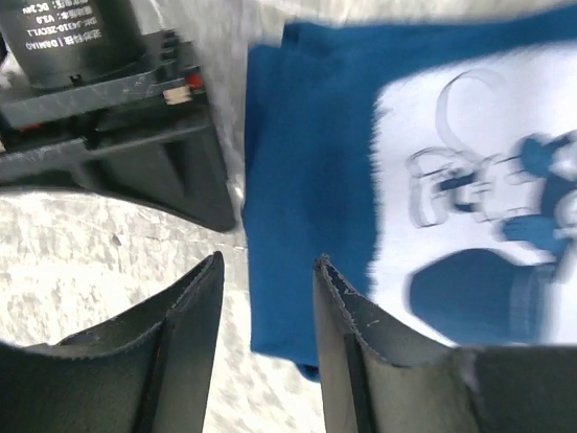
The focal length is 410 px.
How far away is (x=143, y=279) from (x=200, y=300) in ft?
0.793

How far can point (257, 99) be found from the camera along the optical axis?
0.274 m

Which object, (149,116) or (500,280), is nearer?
(149,116)

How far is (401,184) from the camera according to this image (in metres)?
0.242

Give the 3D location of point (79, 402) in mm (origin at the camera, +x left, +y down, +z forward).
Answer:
(27, 24, 52)

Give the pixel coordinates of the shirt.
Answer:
(317,142)

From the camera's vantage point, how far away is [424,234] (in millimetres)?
239

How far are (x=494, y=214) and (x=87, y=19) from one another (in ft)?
0.715

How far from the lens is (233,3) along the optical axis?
295mm

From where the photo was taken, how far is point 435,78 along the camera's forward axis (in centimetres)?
23.9

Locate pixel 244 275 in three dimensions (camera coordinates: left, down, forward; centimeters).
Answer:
(3.3, 4.4, 30.5)

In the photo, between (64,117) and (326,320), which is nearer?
(326,320)

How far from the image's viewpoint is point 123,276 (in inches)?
13.17

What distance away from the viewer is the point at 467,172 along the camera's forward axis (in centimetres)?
22.8

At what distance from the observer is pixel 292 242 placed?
271 mm

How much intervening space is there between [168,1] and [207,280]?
0.897 ft

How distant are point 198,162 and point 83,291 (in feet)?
0.705

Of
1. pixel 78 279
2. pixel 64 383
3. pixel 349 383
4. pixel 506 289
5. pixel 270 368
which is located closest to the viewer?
pixel 64 383
